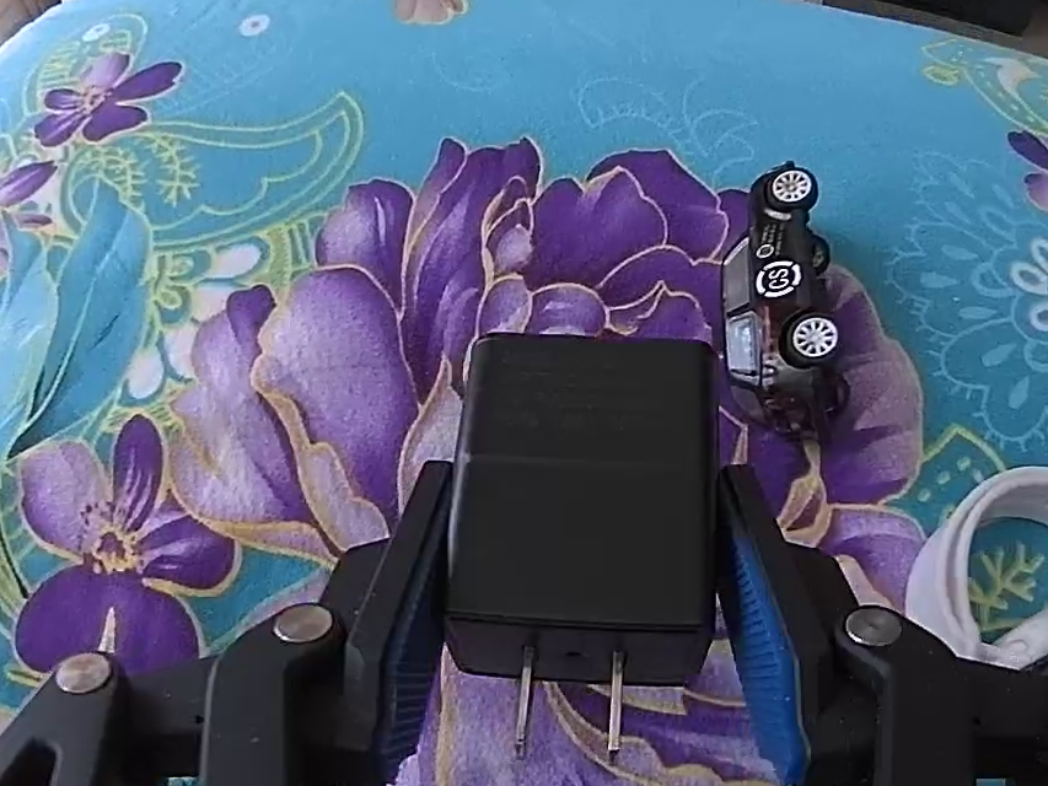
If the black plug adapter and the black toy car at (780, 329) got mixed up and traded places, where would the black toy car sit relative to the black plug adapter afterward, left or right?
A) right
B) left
B
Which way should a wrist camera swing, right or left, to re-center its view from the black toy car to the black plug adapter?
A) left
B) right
A
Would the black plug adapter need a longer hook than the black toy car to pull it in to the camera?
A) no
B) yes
A
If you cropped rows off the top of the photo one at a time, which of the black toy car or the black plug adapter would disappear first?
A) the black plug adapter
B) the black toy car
B
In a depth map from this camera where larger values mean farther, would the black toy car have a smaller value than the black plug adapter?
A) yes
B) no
B
